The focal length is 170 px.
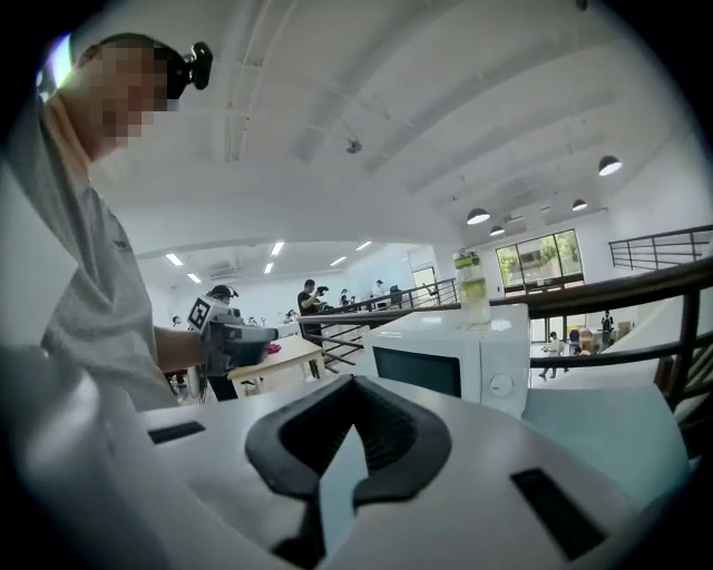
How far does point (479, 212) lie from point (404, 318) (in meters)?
3.688

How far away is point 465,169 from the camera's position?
3066 mm

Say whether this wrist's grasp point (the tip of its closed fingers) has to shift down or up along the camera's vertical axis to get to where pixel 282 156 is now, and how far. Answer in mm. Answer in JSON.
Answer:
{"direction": "up", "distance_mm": 2258}

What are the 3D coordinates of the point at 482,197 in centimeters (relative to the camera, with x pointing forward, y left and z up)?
(412.5, -391.2, 287.2)

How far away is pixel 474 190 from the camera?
384.2 centimetres

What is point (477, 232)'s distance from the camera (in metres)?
5.720

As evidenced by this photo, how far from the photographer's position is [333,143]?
7.423ft

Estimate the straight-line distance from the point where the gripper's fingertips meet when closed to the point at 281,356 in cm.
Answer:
154.4

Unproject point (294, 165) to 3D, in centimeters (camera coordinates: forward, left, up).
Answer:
(236.6, 104.5, 210.3)

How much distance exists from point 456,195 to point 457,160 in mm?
1358

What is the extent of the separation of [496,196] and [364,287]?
5554 millimetres

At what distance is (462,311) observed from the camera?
14.13 inches

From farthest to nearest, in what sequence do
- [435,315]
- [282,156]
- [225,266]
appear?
[225,266] → [282,156] → [435,315]

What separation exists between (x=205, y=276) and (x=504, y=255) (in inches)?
453.92

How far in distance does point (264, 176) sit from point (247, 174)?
25.4 centimetres

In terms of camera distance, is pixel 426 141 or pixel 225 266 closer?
pixel 426 141

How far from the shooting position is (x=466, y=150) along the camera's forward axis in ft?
8.561

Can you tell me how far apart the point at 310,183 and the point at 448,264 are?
4884mm

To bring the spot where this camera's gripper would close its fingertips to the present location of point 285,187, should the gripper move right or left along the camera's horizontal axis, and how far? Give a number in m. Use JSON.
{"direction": "left", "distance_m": 1.101}

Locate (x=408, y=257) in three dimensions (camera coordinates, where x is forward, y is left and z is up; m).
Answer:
(5.733, -1.813, 1.137)

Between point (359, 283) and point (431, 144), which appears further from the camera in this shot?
point (359, 283)

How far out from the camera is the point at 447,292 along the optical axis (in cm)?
510.6

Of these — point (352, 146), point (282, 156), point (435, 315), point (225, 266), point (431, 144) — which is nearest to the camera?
point (435, 315)

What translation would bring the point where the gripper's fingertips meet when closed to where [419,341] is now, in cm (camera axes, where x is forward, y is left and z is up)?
(24.7, -14.6, -6.1)

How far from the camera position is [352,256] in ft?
21.418

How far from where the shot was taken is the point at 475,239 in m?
6.078

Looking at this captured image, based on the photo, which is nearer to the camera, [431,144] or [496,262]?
[431,144]
